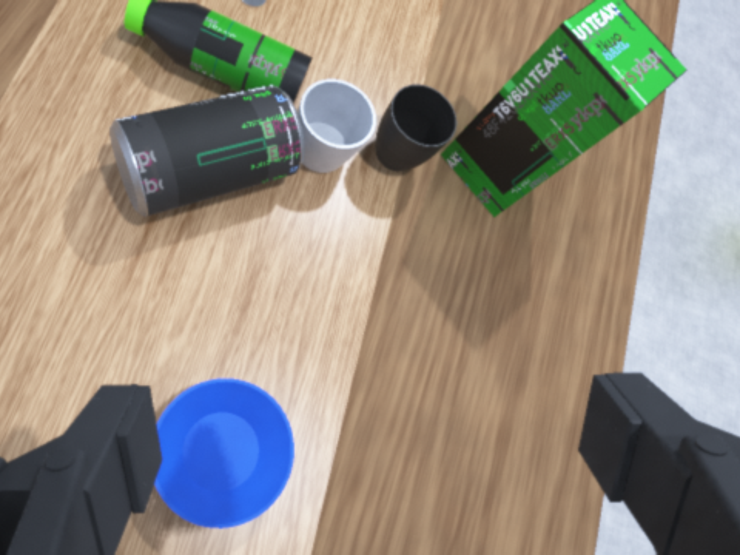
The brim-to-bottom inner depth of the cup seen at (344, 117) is 5cm.
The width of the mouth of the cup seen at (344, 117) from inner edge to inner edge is 5cm.
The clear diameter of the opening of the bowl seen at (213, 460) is 9cm.
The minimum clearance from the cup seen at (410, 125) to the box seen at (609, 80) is 2cm.
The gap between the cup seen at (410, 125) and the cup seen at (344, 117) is 1cm.
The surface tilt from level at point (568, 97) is 90 deg.
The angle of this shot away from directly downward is 27 deg.
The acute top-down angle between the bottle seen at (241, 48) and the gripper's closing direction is 20 deg.
